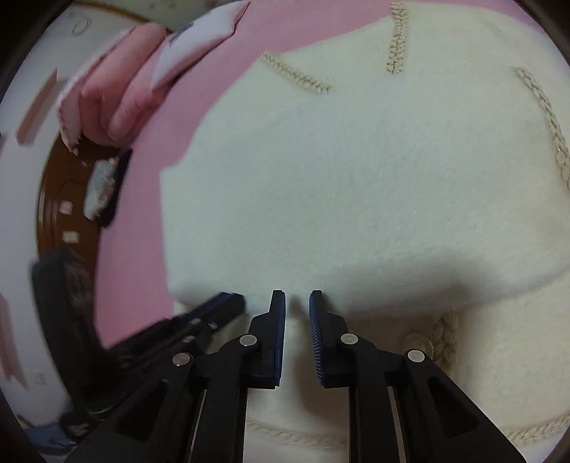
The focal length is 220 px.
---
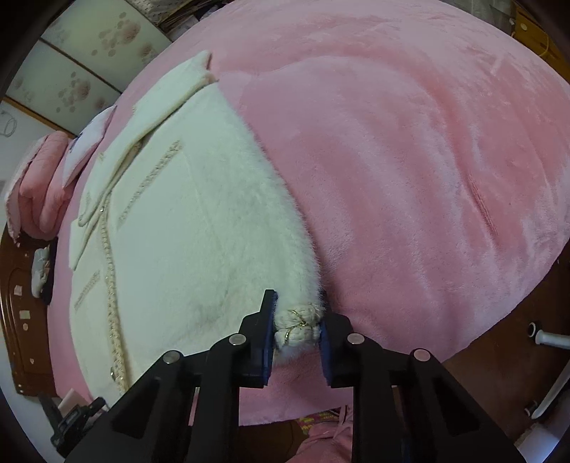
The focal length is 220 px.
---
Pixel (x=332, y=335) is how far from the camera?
8.3 centimeters.
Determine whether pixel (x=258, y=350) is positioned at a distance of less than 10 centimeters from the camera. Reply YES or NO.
YES.
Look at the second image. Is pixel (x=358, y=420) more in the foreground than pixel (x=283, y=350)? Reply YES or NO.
YES.
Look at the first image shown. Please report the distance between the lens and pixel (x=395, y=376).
6.4 centimeters.
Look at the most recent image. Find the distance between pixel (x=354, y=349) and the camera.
7.1 centimeters.
